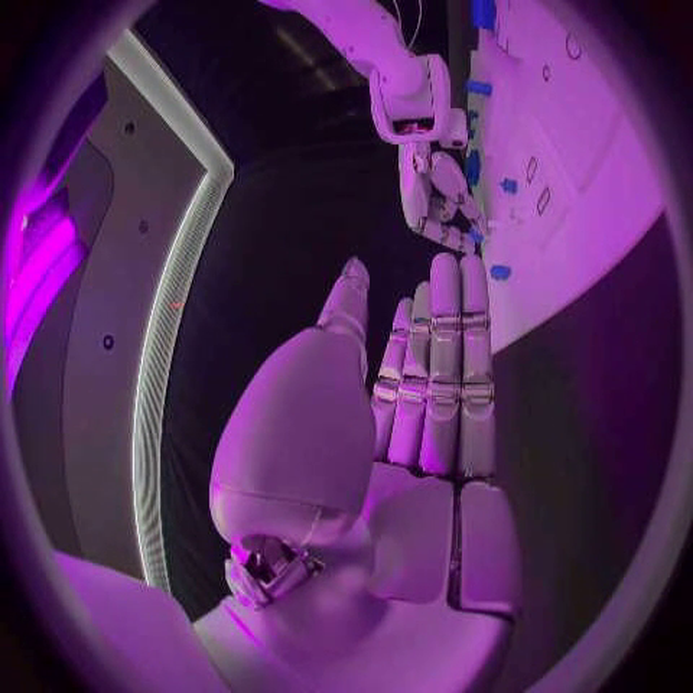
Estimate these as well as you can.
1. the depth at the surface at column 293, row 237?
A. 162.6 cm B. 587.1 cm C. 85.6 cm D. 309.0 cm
C.
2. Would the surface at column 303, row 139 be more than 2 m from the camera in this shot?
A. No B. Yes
A.
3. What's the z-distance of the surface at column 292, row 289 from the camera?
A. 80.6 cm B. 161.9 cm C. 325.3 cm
A.
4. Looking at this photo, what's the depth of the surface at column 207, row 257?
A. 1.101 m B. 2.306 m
A.
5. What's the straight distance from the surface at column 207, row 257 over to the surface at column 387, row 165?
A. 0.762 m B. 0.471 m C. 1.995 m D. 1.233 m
D.
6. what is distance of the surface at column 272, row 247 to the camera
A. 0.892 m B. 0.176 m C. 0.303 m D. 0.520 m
A.
